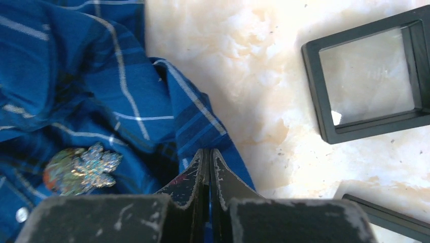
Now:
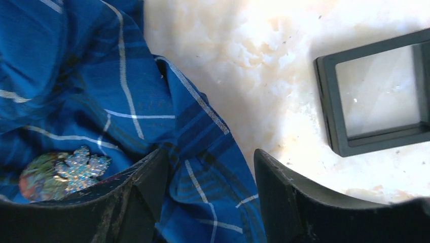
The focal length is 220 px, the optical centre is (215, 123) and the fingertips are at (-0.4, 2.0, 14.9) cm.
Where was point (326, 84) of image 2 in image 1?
[311, 71]
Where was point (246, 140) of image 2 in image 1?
[237, 130]
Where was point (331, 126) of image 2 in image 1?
[319, 113]
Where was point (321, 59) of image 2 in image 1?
[305, 46]
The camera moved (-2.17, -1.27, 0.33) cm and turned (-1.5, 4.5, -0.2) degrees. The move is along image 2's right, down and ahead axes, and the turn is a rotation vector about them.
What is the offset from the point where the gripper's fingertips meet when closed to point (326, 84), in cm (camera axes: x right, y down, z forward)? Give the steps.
Match in image 1: (311, 71)
Lens distortion: small
Corrected for the turn = (311, 71) rotated by (1.5, -4.5, 0.2) degrees = (292, 67)
Shift in x = 292 - 326 = -34 px
Pixels from centre = 292 - 215 = 77 px
Depth = (focal length × move right - pixels from centre × move ahead) / shift = (220 × (-2.17) - 77 × 0.33) / (-34) = (-477.4 - 25.41) / (-34) = -502.81 / (-34) = 14.8 cm
Right of the camera = (x - centre x) × depth / focal length = (326 - 215) × 14.8 / 220 = 7.5 cm
Down from the camera = (y - centre y) × depth / focal length = (84 - 123) × 14.8 / 220 = -2.6 cm
From the fingertips = (right, down, depth) - fingertips = (7.5, -2.6, 14.8) - (-0.4, 2.0, 14.9) = (7.9, -4.6, -0.1) cm
Between the fingers? no
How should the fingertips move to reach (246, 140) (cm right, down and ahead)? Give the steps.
Match in image 1: (237, 130)
Lens distortion: small
Corrected for the turn = (237, 130) rotated by (1.5, -4.5, 0.2) degrees = (220, 124)
Shift in x = 220 - 246 = -26 px
Pixels from centre = 220 - 215 = 5 px
Depth = (focal length × move right - pixels from centre × move ahead) / shift = (220 × (-2.17) - 5 × 0.33) / (-26) = (-477.4 - 1.65) / (-26) = -479.05 / (-26) = 18.4 cm
Right of the camera = (x - centre x) × depth / focal length = (246 - 215) × 18.4 / 220 = 2.6 cm
Down from the camera = (y - centre y) × depth / focal length = (140 - 123) × 18.4 / 220 = 1.4 cm
From the fingertips = (right, down, depth) - fingertips = (2.6, 1.4, 18.4) - (-0.4, 2.0, 14.9) = (3.0, -0.6, 3.5) cm
Between the fingers? no
